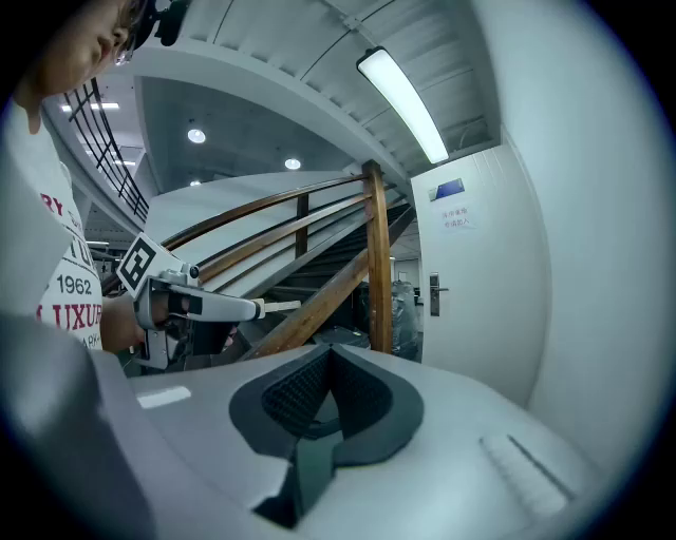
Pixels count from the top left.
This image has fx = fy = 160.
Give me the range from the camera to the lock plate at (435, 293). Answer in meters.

The lock plate at (435, 293) sits about 1.152 meters away.

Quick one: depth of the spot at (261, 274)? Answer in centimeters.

About 217.0 centimeters from the camera.

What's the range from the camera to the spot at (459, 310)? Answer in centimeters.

Depth: 99.9 centimeters.

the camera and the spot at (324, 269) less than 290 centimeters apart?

yep

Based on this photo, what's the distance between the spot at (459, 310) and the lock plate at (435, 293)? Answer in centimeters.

Roughly 22.9 centimeters in a straight line.

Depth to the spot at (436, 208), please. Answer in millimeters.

1151 millimeters or so.

